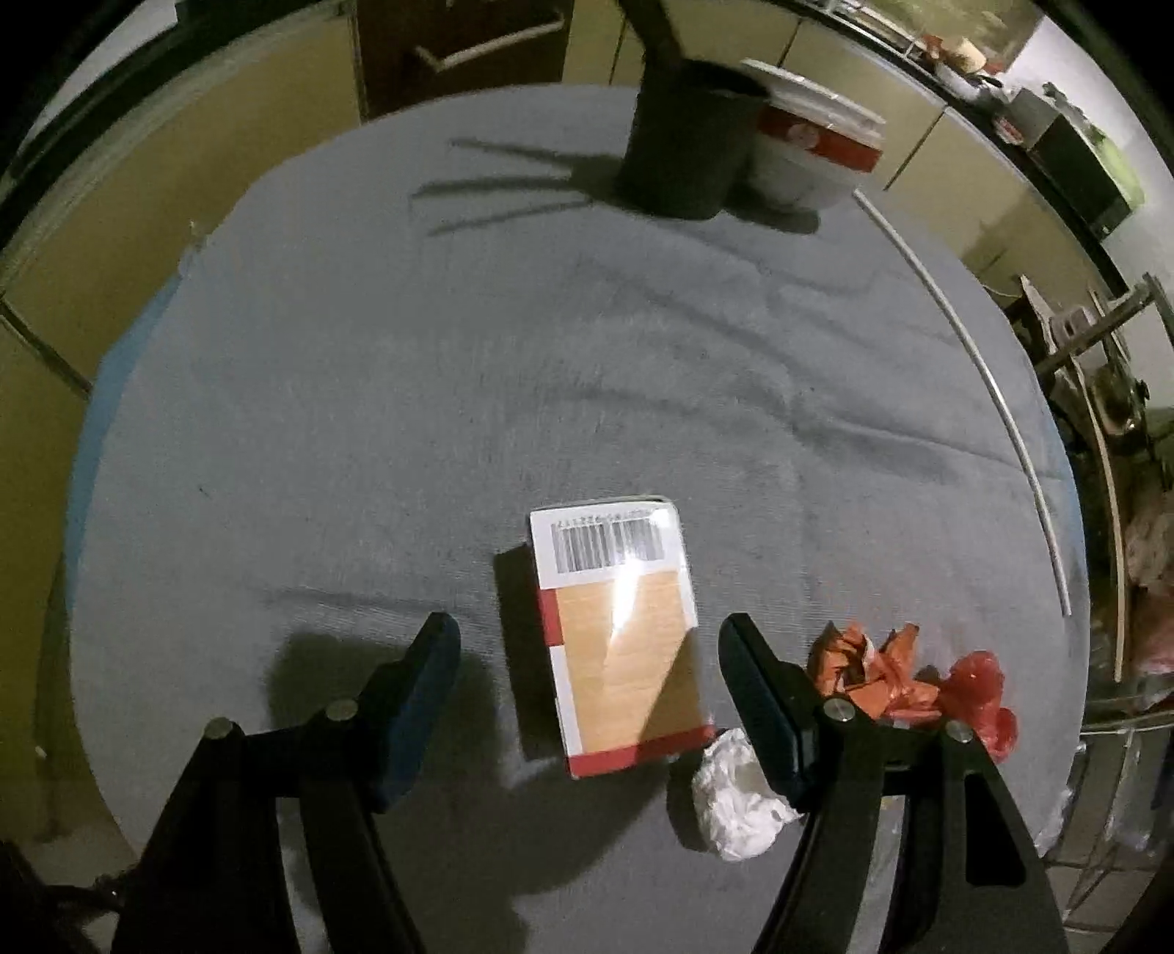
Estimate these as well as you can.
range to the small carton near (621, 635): 0.125 m.
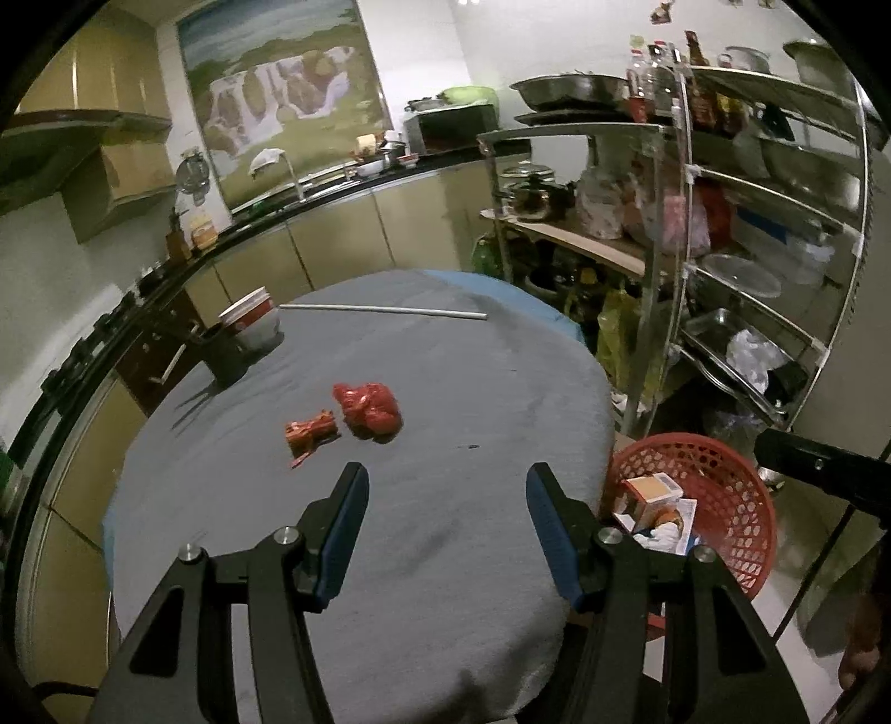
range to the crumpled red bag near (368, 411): 0.374 m.
